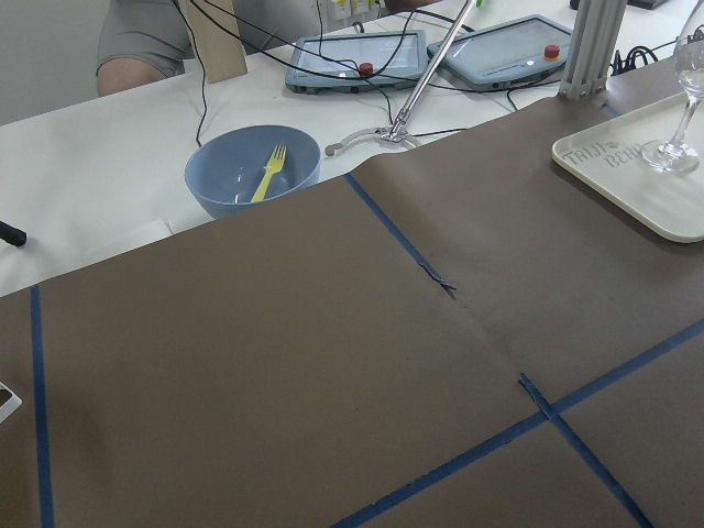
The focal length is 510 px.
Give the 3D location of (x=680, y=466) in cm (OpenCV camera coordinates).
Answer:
(25.2, 15.4, 39.0)

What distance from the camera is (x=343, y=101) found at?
101.5cm

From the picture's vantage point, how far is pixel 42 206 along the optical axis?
857mm

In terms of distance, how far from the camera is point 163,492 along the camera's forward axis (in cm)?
40.9

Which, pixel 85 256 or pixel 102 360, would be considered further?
pixel 85 256

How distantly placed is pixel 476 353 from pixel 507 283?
0.315 feet

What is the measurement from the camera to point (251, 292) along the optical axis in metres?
0.55

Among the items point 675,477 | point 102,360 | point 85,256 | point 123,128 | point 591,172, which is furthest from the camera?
point 123,128

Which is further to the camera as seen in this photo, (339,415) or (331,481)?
(339,415)

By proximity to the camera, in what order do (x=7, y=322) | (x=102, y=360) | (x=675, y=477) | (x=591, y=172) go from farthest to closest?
1. (x=591, y=172)
2. (x=7, y=322)
3. (x=102, y=360)
4. (x=675, y=477)

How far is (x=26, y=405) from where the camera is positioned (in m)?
0.47

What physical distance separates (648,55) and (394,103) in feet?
1.49

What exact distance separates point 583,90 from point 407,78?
0.36m

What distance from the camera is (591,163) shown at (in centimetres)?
65.3

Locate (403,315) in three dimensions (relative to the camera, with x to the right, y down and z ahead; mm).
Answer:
(51, 48, 512)

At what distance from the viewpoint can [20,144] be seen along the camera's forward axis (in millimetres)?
1004

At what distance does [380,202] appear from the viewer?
0.63 meters

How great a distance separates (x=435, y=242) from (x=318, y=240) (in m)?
0.14

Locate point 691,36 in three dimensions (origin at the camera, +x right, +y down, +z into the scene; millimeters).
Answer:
(359, -244, 537)

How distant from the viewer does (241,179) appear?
2.585 feet

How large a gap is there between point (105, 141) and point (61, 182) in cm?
13.0

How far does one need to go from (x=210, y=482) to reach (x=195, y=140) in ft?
2.33

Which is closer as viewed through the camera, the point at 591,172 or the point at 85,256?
the point at 591,172
